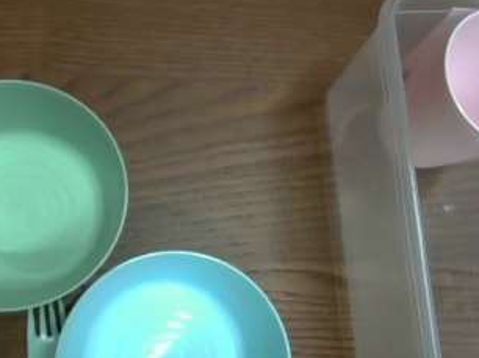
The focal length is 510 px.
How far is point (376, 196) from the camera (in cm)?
27.4
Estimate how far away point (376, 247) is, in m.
0.28
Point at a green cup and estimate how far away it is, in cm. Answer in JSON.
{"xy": [7, 191], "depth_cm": 29.8}
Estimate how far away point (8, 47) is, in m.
0.32
